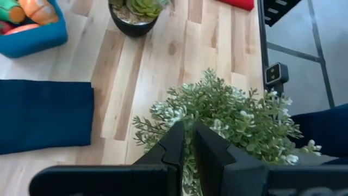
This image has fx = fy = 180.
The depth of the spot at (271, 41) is 191cm.
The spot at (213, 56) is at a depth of 44cm.
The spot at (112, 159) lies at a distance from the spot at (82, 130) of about 7cm.
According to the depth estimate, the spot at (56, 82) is 32cm from the camera.
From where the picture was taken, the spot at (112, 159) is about 31cm away.
